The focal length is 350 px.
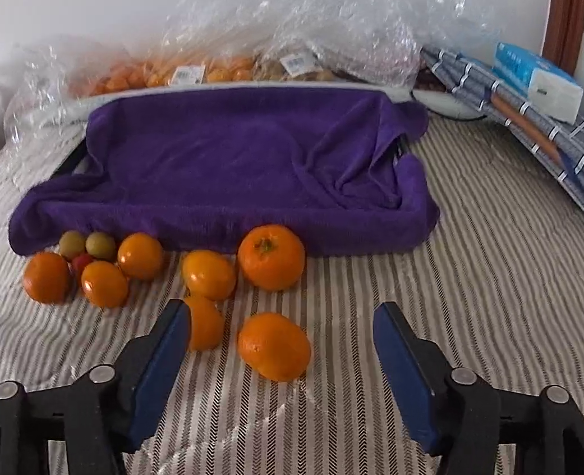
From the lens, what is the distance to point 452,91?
0.37 metres

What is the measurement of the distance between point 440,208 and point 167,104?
0.32 meters

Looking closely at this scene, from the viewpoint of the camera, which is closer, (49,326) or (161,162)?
(49,326)

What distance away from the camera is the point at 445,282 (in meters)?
0.23

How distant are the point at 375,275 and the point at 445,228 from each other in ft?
0.26

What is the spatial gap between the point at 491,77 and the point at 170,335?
39.6 cm

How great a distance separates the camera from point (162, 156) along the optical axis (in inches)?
13.06

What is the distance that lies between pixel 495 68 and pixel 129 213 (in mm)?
546

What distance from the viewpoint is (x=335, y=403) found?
6.90 inches

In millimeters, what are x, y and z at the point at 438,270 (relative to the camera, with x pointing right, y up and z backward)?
(107, -25, -234)

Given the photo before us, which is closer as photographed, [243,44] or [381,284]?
[381,284]

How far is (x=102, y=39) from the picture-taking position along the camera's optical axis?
46.1 cm

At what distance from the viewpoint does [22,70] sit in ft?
1.58

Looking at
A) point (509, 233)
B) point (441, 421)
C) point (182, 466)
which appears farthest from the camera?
point (509, 233)

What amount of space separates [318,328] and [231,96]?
0.28 m

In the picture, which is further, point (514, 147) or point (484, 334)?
point (514, 147)

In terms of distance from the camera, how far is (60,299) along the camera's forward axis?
219mm

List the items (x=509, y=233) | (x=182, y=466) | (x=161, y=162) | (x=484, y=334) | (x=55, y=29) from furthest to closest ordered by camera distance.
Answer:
(x=55, y=29) → (x=161, y=162) → (x=509, y=233) → (x=484, y=334) → (x=182, y=466)

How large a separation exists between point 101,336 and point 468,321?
0.25 m

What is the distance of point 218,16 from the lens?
0.43 m

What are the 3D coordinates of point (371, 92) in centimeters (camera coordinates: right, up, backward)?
(8.8, 15.8, -35.1)

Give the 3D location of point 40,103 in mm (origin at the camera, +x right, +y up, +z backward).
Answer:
(-344, 178, -354)

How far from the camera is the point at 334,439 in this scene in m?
0.16
